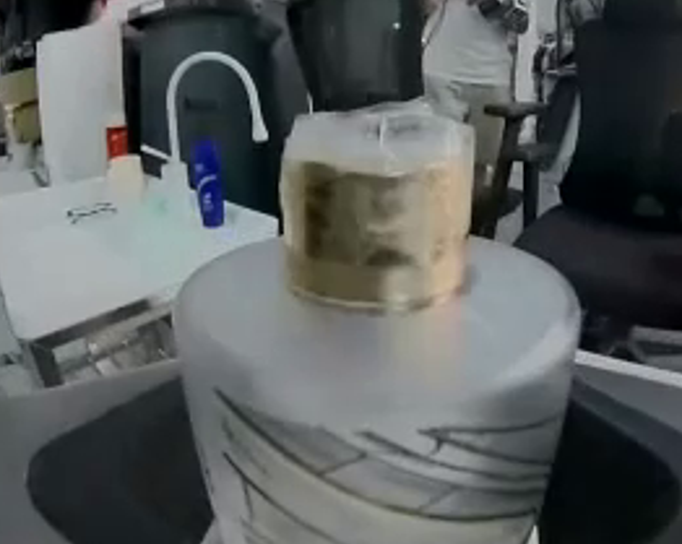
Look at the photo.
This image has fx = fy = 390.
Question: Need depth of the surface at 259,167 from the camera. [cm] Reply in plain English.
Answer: The picture puts the surface at 259,167 at a depth of 117.3 cm.

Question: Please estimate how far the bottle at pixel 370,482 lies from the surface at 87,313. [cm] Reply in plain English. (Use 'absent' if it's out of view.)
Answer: The 3D distance between the bottle at pixel 370,482 and the surface at 87,313 comes to 63.1 cm.

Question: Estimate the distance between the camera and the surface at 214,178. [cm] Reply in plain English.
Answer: The estimated depth of the surface at 214,178 from the camera is 75.1 cm.

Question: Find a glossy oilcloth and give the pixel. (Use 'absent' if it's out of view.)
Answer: absent

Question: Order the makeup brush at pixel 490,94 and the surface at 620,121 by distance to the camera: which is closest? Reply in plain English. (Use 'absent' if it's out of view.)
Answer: absent

